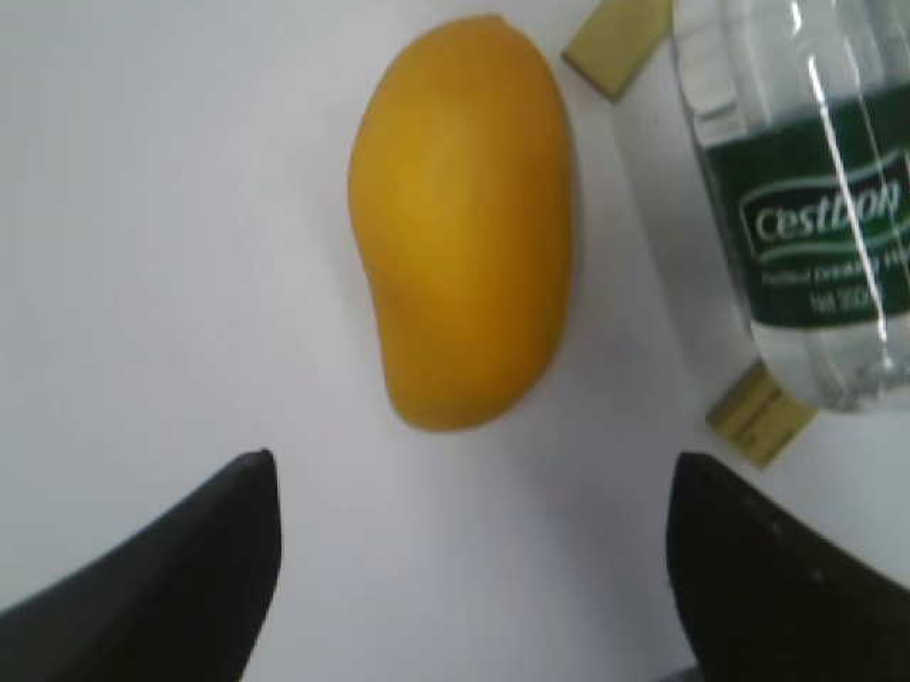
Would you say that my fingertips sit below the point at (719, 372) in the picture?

Yes.

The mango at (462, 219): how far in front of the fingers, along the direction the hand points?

The mango at (462, 219) is 0.073 meters ahead.

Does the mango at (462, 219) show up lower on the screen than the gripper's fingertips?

No.

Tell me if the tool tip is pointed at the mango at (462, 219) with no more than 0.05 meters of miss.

yes

